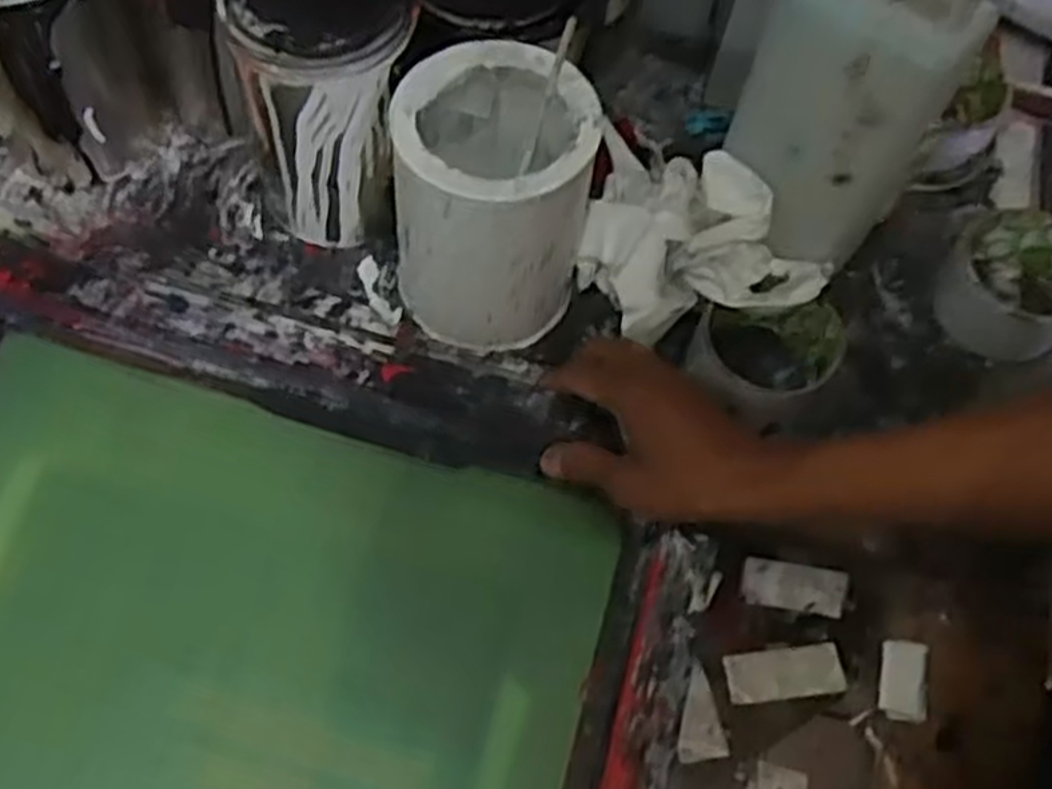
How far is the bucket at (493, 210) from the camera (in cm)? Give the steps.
Opposite edges: (495, 39), (495, 354)
Physical size ≈ 18.5 cm
Apparent size = 354 - 39 = 315 px
Focal length ≈ 1010 px
Distance from the camera = focal length × physical size / apparent size = 1010 × 18.5 / 315 = 59.3 cm
